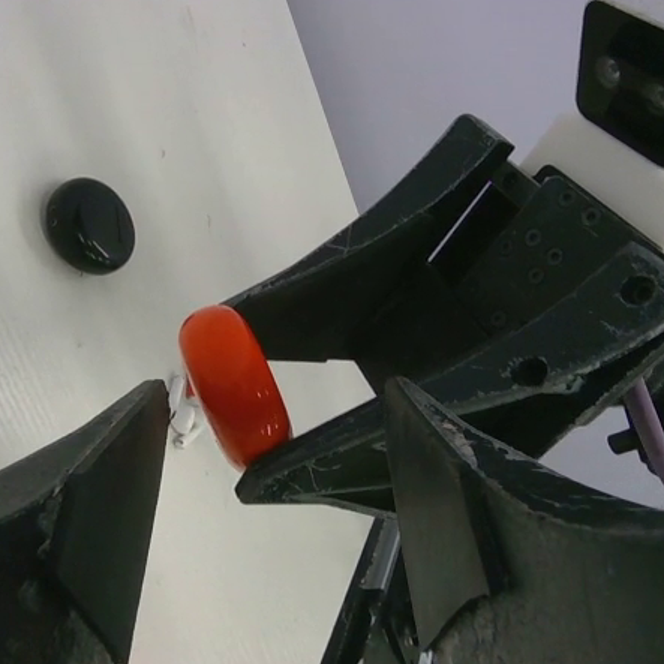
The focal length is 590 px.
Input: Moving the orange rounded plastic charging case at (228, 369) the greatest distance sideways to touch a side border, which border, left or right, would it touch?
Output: right
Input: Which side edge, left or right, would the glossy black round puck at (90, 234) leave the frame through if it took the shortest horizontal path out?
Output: left
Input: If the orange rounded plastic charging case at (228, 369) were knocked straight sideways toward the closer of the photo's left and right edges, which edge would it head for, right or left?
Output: left
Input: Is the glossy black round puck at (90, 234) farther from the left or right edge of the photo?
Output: right
